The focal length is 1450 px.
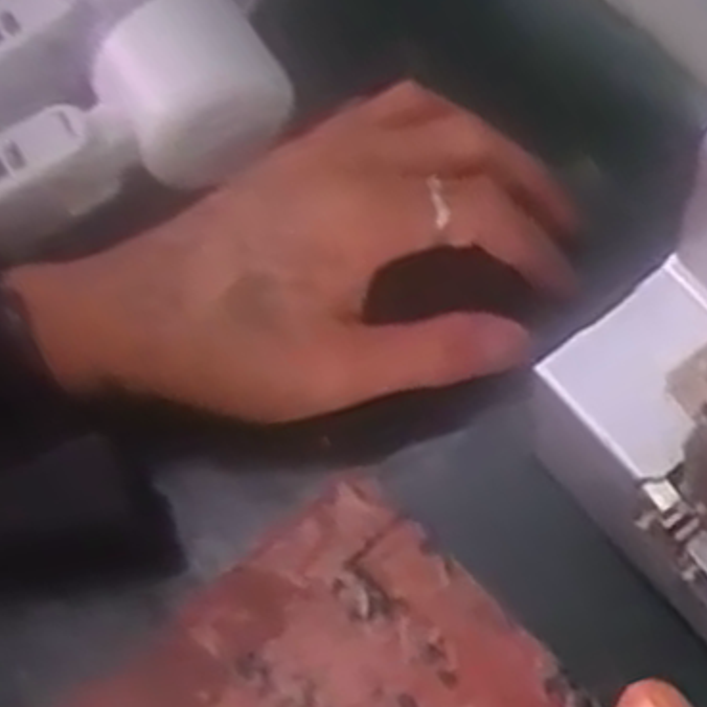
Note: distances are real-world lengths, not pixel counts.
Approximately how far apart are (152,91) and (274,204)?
0.287 feet

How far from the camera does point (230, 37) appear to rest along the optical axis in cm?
49.5

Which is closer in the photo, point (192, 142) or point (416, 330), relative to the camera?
point (416, 330)

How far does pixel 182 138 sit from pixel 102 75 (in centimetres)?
3.3

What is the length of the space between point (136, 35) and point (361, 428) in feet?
0.485

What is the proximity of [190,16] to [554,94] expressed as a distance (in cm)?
15.2

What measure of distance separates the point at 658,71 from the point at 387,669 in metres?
0.262

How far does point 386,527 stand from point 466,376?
6.7cm

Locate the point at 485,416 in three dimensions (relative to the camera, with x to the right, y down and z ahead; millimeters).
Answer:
(44, 21, 484)

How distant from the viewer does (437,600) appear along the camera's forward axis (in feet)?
1.382

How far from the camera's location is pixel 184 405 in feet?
1.521

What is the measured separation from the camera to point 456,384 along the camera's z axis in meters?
0.477

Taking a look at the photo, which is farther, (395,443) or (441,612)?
(395,443)

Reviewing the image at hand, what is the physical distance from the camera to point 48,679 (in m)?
0.454

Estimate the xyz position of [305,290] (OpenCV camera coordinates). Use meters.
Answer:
(-0.015, -0.019, 0.451)

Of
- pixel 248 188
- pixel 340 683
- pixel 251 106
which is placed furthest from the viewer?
pixel 251 106

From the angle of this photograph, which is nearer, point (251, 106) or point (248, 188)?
point (248, 188)

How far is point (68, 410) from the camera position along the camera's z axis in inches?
18.11

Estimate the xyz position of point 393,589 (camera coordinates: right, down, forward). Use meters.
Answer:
(0.012, 0.070, 0.425)

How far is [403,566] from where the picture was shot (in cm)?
42.6

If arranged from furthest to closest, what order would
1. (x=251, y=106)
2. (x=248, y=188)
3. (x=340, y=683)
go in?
(x=251, y=106)
(x=248, y=188)
(x=340, y=683)

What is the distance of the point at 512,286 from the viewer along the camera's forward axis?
48.4cm

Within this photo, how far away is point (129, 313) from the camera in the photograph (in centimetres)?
45.3
